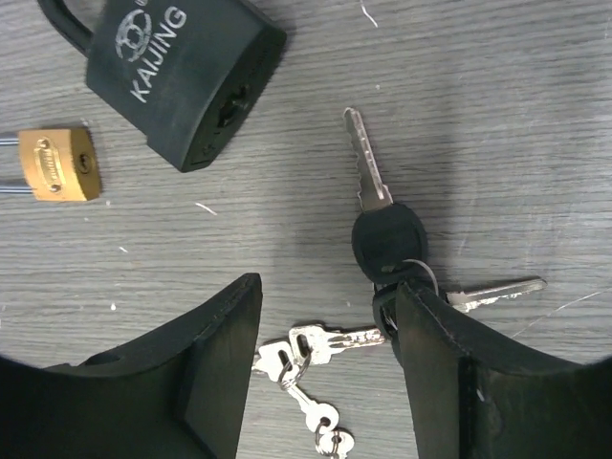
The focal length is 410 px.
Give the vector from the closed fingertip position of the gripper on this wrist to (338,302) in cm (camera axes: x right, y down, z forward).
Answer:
(0.6, 1.0, 2.1)

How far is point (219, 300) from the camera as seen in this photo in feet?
0.38

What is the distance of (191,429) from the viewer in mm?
78

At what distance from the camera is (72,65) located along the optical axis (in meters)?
0.17

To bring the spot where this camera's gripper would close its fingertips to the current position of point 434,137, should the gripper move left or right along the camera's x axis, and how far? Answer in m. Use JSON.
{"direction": "right", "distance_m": 0.037}

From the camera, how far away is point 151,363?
7.2cm

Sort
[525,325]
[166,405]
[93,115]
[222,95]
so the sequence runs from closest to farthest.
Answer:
[166,405]
[222,95]
[525,325]
[93,115]

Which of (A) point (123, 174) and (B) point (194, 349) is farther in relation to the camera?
(A) point (123, 174)

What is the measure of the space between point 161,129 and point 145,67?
0.02 m

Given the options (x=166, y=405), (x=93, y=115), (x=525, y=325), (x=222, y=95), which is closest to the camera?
(x=166, y=405)

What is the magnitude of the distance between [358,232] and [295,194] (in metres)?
0.03

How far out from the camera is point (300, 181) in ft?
0.52

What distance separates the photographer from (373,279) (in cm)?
15.2

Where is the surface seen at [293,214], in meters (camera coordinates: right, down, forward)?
(-0.005, -0.006, 0.164)

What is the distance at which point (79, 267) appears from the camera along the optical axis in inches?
8.02

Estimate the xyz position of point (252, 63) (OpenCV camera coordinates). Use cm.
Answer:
(-1.6, -5.2, 13.1)

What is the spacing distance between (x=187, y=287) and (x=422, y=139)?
0.392 ft

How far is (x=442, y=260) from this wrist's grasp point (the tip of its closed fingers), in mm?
45

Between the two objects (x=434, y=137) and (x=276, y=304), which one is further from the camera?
(x=276, y=304)

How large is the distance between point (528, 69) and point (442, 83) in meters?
0.03

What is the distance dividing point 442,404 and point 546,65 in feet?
0.35

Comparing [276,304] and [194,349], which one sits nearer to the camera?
[194,349]

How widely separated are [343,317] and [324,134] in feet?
0.25

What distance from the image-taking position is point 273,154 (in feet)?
0.52

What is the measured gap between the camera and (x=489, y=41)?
0.13 meters

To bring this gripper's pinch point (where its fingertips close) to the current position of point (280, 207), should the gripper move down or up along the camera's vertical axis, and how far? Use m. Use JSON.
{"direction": "up", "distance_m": 0.029}

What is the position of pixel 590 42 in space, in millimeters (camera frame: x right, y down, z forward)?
(86, -56, 118)
